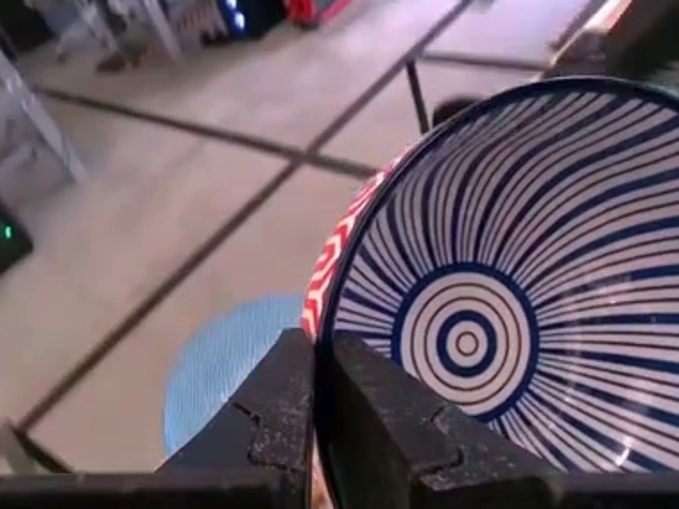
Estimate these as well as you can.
Let me know the depth of the surface at (248, 110).
=> 9.7ft
Give me the range from the camera to the surface at (373, 280).
=> 0.4ft
Find the distance between the surface at (65, 58) and the camera.
=> 15.8ft
Now find how far the surface at (208, 199) is from the surface at (373, 280).
=> 7.8ft
How far off is the surface at (138, 4) from whoever took this picture?
=> 11.1ft
Tell me the distance between the surface at (138, 4) and the surface at (65, 58).
=> 6.1ft
Would the surface at (326, 271) be more than 0.64ft from the camera in this shot?
=> No
Range to the surface at (79, 235)?
=> 8.3ft
